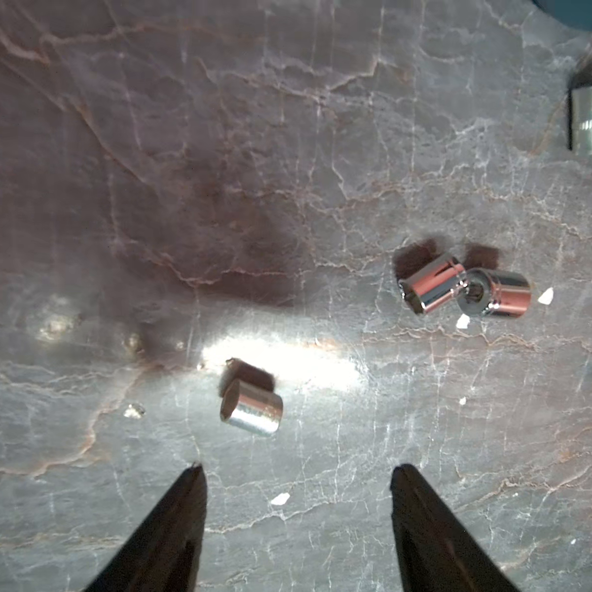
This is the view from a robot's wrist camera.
Query: Before grasping the shiny socket at x=251, y=408, should you move the gripper right?
Result: no
Query: What's the distance from my viewpoint to the shiny socket at x=251, y=408? Answer in centimeters.
Result: It's roughly 12.1 centimetres from the lens.
